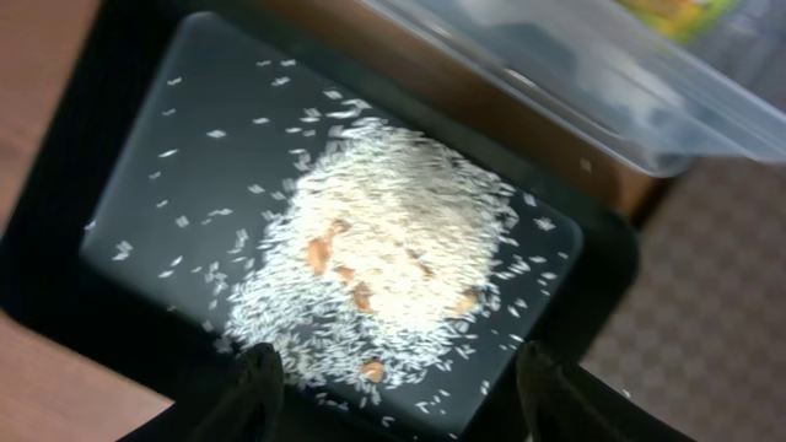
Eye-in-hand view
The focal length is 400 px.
* **the black tray at (91, 318) lateral offset from the fingertips:** left 162 millimeters
* **the black tray at (91, 318) forward separation from fingertips along the tool axis:** 96 millimeters
